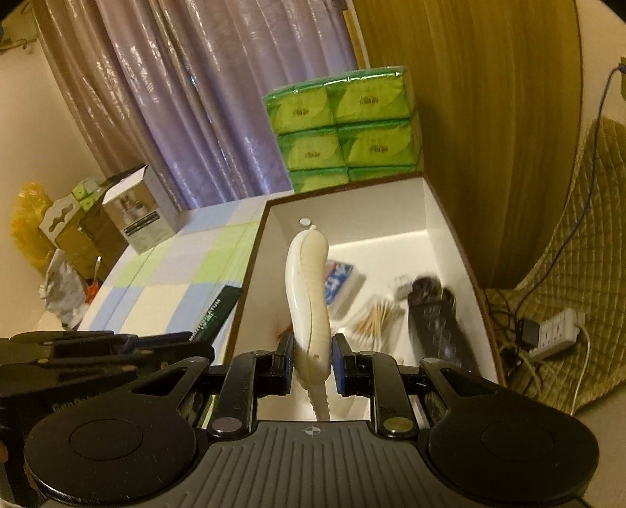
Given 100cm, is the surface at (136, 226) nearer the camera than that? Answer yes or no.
Yes
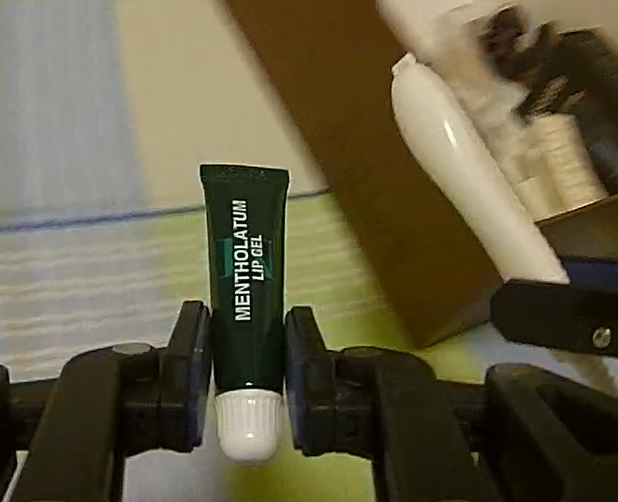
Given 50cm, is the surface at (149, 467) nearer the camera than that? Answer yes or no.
Yes
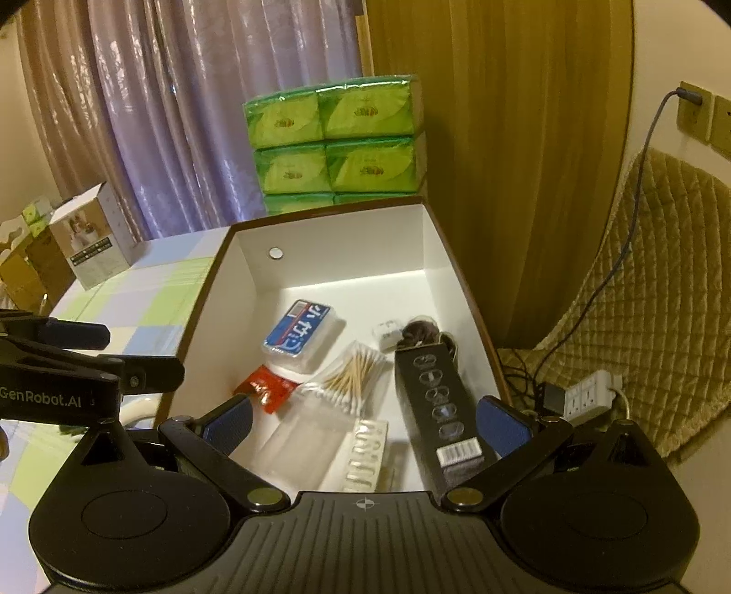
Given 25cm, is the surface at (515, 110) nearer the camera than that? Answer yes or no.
No
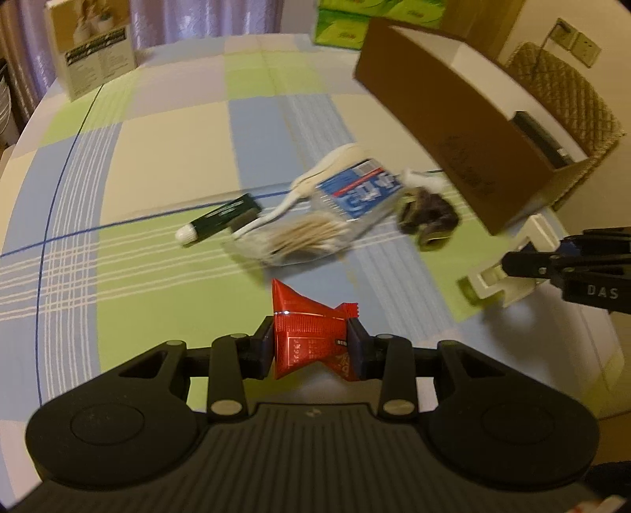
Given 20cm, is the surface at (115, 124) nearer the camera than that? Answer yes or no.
No
